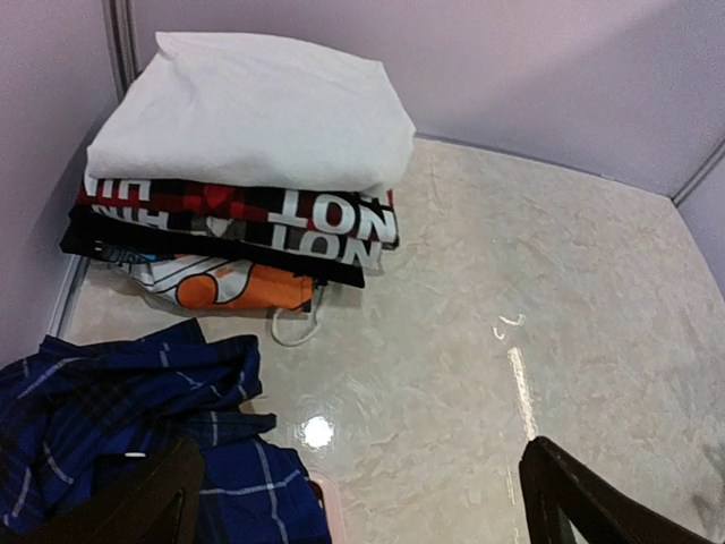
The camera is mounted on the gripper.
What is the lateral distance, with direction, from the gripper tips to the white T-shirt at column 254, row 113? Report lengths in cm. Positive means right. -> -8.2
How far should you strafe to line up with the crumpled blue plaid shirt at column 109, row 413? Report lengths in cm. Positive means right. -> -14.6
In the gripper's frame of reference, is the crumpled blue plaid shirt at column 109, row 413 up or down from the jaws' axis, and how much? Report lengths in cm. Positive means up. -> -6.6
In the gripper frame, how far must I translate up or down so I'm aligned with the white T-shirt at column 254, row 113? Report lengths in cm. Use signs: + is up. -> 7.8
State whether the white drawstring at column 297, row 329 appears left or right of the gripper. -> left
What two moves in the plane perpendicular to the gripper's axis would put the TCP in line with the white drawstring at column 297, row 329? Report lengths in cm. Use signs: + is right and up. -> (-6.1, -12.2)
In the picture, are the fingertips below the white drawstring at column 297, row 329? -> yes
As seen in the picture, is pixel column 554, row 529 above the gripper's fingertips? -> no
